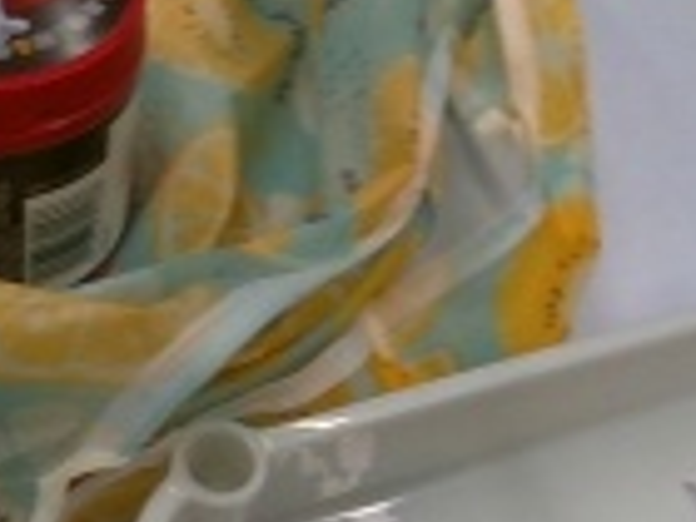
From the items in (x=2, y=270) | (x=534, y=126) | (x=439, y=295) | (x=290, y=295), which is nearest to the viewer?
(x=290, y=295)

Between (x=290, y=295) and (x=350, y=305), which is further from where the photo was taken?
(x=350, y=305)

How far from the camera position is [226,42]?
0.890ft

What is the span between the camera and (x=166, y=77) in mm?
256

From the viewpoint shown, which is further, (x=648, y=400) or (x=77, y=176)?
(x=648, y=400)

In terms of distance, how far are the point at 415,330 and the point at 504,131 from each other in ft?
0.199

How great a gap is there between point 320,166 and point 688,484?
11.2 cm

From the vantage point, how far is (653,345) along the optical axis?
0.750ft

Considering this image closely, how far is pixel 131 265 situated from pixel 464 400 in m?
0.080

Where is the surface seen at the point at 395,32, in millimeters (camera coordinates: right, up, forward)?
(9, 48, 230)

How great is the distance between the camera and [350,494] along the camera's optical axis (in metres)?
0.223

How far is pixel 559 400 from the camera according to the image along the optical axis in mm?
232

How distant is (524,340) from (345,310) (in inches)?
1.82

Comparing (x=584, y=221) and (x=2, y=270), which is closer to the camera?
(x=2, y=270)

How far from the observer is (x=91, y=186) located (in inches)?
8.18

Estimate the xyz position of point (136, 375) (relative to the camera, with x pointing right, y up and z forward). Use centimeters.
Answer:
(-3.3, -1.8, 16.6)

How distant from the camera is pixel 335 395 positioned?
21.4 centimetres

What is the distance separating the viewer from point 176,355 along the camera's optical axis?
166 mm

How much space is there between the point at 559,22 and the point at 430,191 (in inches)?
2.42

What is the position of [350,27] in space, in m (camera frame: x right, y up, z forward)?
(0.000, 0.050, 0.232)

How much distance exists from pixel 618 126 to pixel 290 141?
0.105m

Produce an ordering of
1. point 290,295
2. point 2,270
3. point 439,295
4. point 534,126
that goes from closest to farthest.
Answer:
point 290,295 → point 2,270 → point 439,295 → point 534,126

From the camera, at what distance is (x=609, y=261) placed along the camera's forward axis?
0.953 ft
